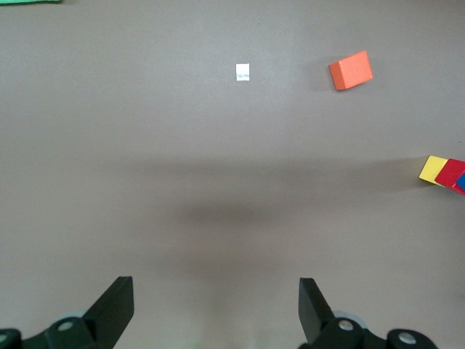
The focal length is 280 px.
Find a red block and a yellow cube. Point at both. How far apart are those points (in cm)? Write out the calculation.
Red block: at (453, 170), depth ~ 50.2 cm
Yellow cube: at (434, 163), depth ~ 54.5 cm
Offset across the image ~ 1.4 cm
Depth offset = 54.5 - 50.2 = 4.3 cm
Distance = sqrt(offset across the image**2 + depth offset**2) = sqrt(1.4**2 + 4.3**2) = 4.5 cm
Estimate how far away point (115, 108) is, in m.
0.534
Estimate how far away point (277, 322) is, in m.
0.659
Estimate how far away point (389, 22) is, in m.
0.502
